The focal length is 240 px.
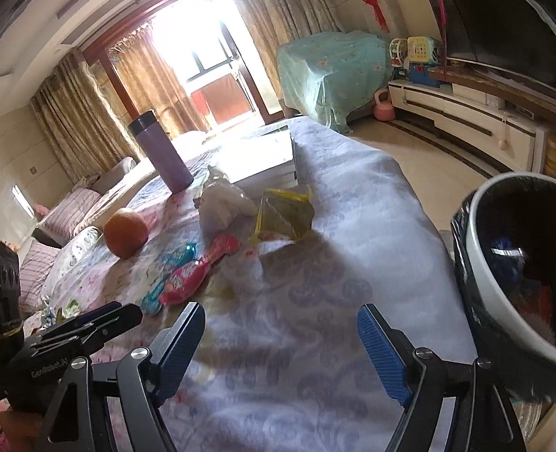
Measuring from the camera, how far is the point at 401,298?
13.5 cm

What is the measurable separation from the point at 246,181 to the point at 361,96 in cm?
155.6

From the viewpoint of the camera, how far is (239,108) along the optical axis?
3239 millimetres

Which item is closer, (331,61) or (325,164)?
(325,164)

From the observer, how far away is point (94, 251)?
486 mm

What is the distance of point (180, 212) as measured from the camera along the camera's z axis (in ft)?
1.26

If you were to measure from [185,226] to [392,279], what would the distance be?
294 millimetres

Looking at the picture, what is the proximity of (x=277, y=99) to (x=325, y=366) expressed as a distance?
8.524ft

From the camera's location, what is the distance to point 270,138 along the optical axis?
395 mm

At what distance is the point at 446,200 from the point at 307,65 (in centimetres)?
140.6

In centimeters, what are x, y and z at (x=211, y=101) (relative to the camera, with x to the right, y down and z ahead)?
(-99.3, -188.8, 310.8)

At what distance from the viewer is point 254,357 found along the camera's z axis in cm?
14.7

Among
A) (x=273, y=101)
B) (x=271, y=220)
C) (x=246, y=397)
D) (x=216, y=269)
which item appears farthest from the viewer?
(x=273, y=101)

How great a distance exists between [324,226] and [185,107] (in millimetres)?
3577

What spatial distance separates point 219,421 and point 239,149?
0.41 metres

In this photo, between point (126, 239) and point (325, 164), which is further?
point (126, 239)

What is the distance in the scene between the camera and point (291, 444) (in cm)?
9.3

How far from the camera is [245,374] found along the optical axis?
0.14 metres

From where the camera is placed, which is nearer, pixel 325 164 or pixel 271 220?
pixel 271 220

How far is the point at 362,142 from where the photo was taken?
4.547ft

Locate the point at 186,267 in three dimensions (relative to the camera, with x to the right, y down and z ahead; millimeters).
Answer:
(-96, 42, 232)

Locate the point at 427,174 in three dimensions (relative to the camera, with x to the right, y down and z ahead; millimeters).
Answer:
(705, -258, 944)

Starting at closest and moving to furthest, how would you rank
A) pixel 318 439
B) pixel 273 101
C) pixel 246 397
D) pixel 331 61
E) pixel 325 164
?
pixel 318 439
pixel 246 397
pixel 325 164
pixel 331 61
pixel 273 101
